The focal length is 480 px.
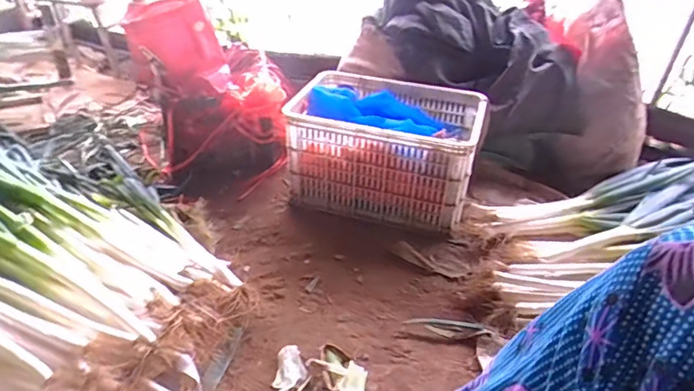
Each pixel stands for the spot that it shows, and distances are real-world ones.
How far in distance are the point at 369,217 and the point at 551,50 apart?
661 millimetres

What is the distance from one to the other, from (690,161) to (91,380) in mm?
1625

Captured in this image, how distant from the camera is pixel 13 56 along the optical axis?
1528 millimetres

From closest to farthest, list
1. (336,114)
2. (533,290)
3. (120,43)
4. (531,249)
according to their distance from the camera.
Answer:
(533,290)
(531,249)
(336,114)
(120,43)

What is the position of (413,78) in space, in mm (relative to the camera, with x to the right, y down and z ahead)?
(189, -333, 1359)

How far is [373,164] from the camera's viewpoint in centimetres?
127.8

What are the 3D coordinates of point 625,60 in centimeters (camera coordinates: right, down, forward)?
(73.1, -35.3, 125.5)

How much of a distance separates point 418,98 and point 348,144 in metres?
0.264

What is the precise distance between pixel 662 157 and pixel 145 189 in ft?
5.150

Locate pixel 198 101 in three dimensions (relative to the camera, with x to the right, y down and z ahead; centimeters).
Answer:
(-42.5, -26.9, 136.3)

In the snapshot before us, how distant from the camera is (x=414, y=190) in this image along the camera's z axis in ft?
4.148

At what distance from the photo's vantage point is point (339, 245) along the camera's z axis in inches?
50.99

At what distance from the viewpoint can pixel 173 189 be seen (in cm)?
149.0

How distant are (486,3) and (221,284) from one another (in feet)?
3.414

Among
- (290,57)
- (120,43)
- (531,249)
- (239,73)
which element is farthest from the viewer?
(120,43)

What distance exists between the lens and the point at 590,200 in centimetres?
130.7

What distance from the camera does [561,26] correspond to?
1.241 metres

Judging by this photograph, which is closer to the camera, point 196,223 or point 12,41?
point 196,223

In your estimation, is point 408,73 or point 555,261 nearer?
point 555,261

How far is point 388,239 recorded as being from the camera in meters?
1.365

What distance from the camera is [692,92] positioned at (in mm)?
1430

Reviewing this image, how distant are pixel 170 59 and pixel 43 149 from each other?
499mm

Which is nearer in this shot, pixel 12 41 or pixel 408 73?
pixel 408 73
